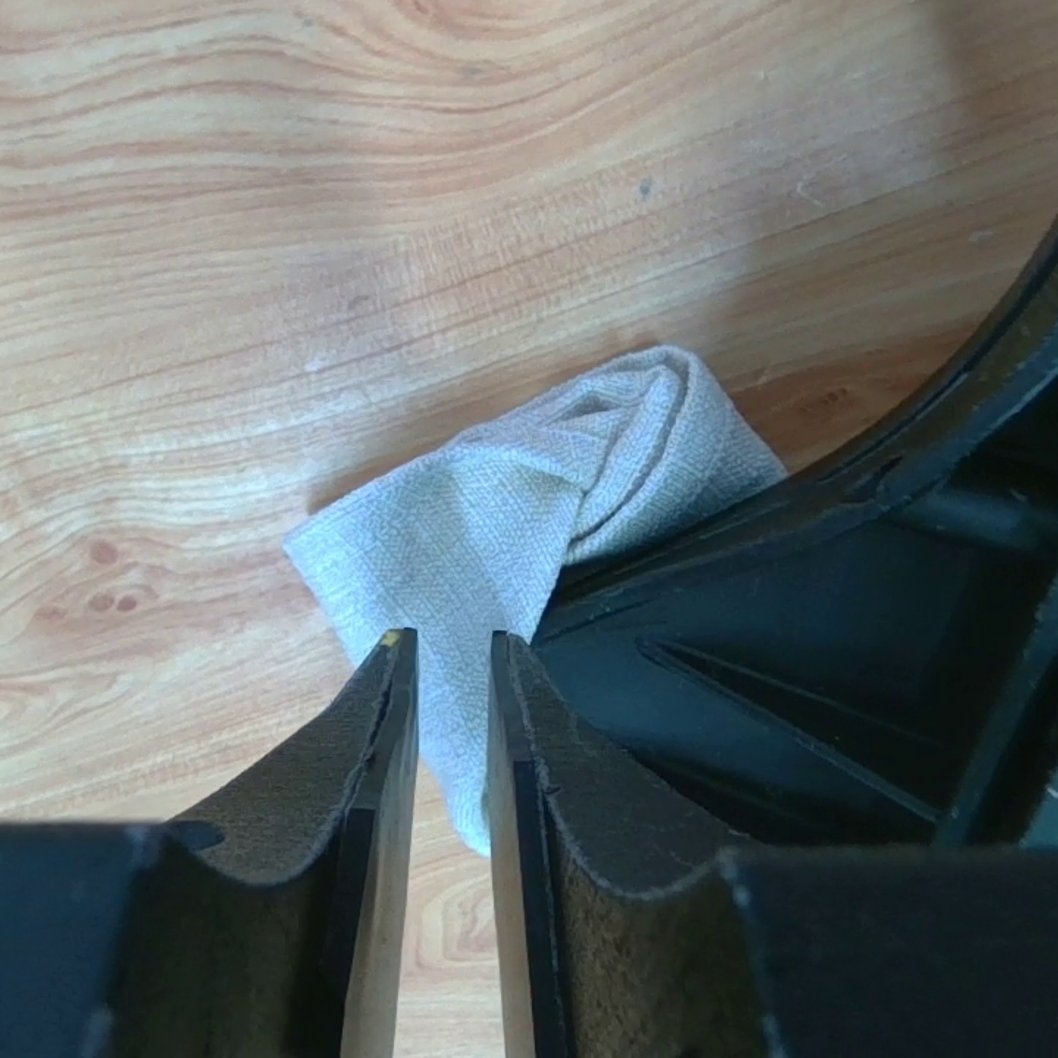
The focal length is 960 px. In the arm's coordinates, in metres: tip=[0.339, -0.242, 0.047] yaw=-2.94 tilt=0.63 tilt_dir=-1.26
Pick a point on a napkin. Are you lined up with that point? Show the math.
Napkin: at (544, 495)
Where the gripper would land if lowered straight down: (460, 632)
Error right in the picture ≈ 0.013 m
Error up in the picture ≈ 0.024 m
Picture right, in the arm's axes = (cos(yaw), sin(yaw)) = (cos(-2.94), sin(-2.94)) = (-0.980, -0.200)
Picture up, in the arm's axes = (-sin(yaw), cos(yaw)) = (0.200, -0.980)
Move = error right × picture right + error up × picture up = 0.013 × (-0.980, -0.200) + 0.024 × (0.200, -0.980) = (-0.008, -0.026) m
New position = tip + move = (0.339, -0.242) + (-0.008, -0.026) = (0.331, -0.268) m
Distance to move = √((-0.008)² + (-0.026)²) = 0.027 m
Lined up (within 0.02 m)? 0.027 ≥ 0.02, so no
